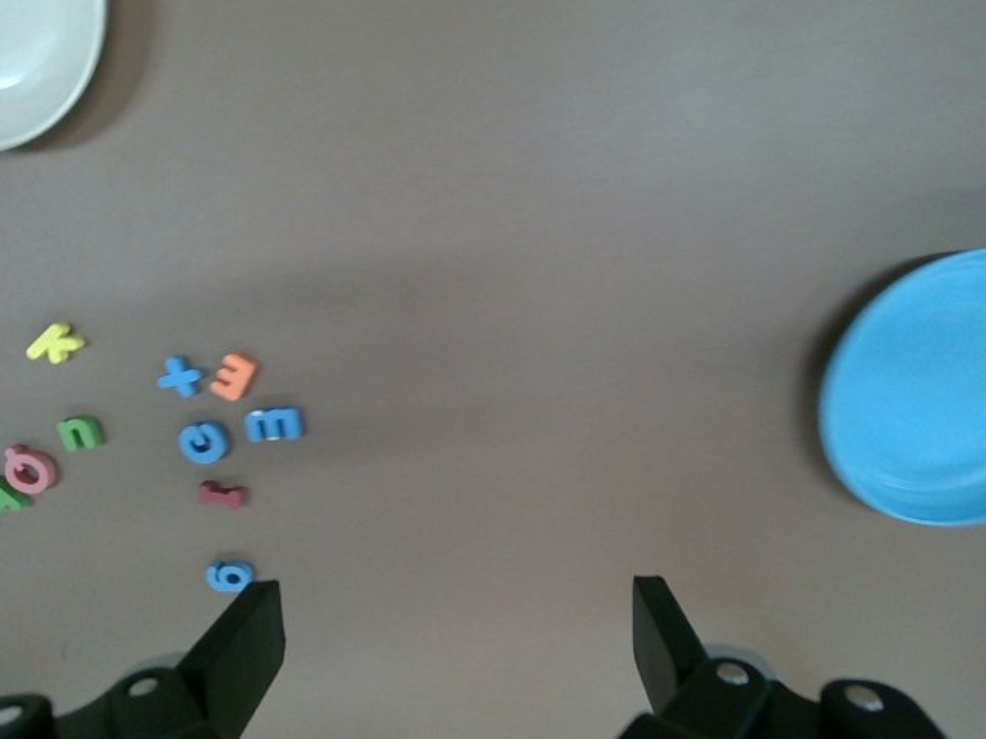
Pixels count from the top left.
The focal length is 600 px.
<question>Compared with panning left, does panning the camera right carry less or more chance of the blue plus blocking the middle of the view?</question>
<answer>less</answer>
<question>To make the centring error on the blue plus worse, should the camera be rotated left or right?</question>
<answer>right</answer>
